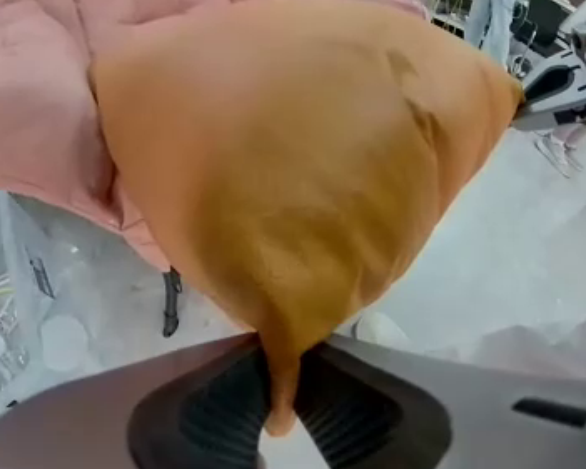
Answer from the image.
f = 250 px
### The spot at (x=116, y=191) — depth?
A: 13 cm
B: 23 cm
B

### What's the 3D distance the spot at (x=157, y=311) to the spot at (x=116, y=191)?
A: 49 cm
B: 30 cm
A

### Next, the distance between the spot at (x=495, y=221) and the spot at (x=117, y=204).
A: 58 cm
B: 40 cm
C: 119 cm
D: 83 cm
C

### depth of the spot at (x=157, y=311)
A: 61 cm
B: 42 cm
C: 20 cm
D: 29 cm
A

### which is nearer, the spot at (x=404, y=284) or the spot at (x=117, y=204)
A: the spot at (x=404, y=284)
B: the spot at (x=117, y=204)
B

### How far apart, point to point, are the spot at (x=139, y=224) and the spot at (x=104, y=24)?
A: 26 cm
B: 91 cm
C: 49 cm
D: 169 cm
C

### Say the depth of the spot at (x=495, y=221).
A: 27 cm
B: 87 cm
C: 40 cm
D: 59 cm
B

### the depth at the spot at (x=104, y=24)?
A: 33 cm
B: 16 cm
C: 68 cm
D: 8 cm
A

